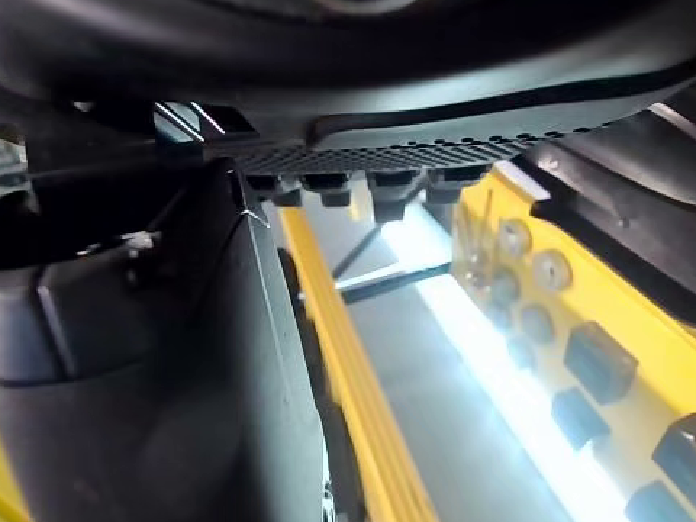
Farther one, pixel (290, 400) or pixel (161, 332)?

pixel (290, 400)

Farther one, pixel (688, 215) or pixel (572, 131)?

pixel (688, 215)

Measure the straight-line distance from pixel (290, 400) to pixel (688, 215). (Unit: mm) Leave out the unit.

335

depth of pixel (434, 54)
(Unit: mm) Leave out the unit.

57

